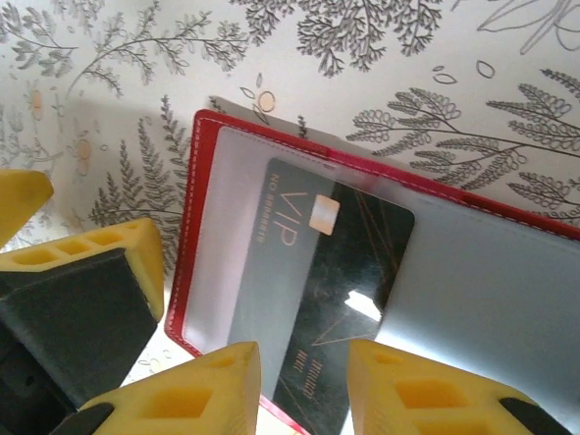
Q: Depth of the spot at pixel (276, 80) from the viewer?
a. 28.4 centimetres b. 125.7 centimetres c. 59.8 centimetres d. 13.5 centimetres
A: d.
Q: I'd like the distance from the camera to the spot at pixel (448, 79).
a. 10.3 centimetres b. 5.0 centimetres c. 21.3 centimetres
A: a.
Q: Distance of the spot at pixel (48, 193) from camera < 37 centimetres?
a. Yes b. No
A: a.
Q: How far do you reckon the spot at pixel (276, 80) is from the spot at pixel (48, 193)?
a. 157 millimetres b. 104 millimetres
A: a.
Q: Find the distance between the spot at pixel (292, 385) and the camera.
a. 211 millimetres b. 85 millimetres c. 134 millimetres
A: c.
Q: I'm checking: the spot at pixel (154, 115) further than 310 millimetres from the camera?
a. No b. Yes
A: a.
